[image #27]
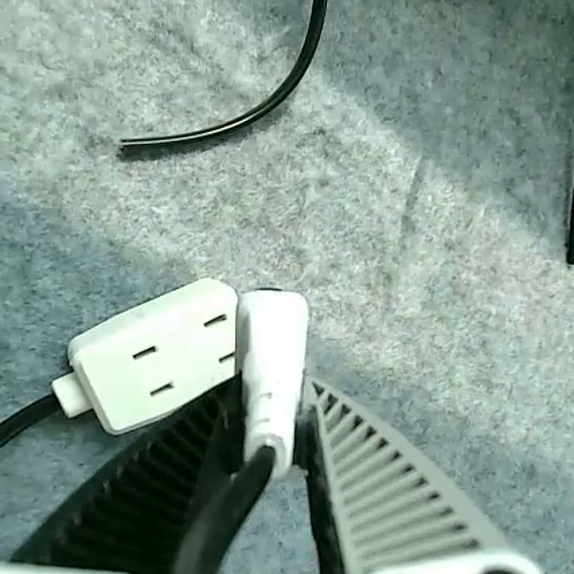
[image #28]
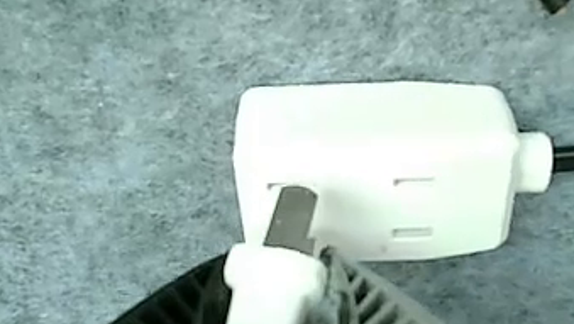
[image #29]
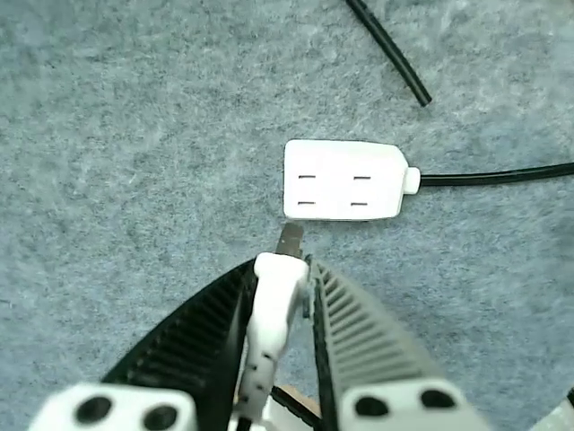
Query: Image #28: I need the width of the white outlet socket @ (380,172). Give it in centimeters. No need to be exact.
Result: roughly 3 centimetres
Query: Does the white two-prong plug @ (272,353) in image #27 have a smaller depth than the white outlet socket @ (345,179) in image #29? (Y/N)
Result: Y
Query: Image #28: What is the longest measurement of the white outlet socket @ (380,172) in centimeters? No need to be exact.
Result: roughly 6 centimetres
